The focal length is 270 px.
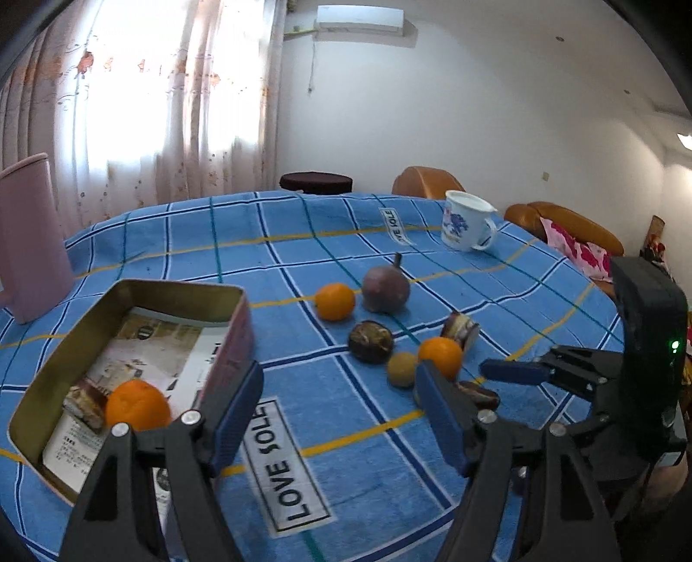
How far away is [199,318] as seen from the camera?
220 millimetres

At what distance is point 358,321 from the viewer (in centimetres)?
25.6

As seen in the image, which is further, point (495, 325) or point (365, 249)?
point (365, 249)

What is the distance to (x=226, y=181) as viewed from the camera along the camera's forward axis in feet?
5.325

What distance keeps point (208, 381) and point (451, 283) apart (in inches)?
12.13

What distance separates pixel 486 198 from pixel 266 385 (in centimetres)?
278.8

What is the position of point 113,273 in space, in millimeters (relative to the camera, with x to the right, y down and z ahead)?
(-331, -16, 270)

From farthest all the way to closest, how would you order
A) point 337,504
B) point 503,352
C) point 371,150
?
point 371,150 > point 503,352 > point 337,504

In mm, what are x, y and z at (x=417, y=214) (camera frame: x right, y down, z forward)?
(144, -136, 509)

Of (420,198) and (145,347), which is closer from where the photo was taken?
(145,347)

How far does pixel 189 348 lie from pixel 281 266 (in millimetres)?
165

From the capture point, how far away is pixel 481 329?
0.843 feet

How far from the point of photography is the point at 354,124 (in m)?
2.173

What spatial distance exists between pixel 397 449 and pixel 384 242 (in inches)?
13.77

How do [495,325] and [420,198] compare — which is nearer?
[495,325]

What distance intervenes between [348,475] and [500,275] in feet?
1.298

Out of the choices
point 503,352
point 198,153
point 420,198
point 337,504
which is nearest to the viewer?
point 337,504

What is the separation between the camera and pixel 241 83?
1450mm

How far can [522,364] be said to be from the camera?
0.159 metres

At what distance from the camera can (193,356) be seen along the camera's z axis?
187mm

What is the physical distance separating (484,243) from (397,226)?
0.577 feet

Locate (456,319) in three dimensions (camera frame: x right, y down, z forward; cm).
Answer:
(10.2, 3.4, 22.6)

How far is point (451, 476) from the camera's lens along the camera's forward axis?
0.397ft
